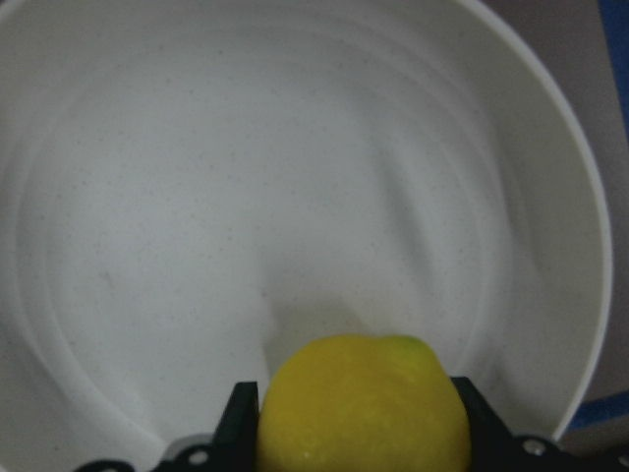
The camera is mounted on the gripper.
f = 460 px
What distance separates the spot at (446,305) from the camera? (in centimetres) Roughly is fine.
15 cm, roughly.
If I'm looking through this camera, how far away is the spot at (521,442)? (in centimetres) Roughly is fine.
Roughly 11 cm from the viewpoint.
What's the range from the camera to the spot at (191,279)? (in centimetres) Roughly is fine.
Roughly 15 cm from the viewpoint.
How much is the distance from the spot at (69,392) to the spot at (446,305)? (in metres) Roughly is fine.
It comes to 0.13 m.
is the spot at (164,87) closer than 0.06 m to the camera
No
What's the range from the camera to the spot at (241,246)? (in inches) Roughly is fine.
Depth: 6 in.
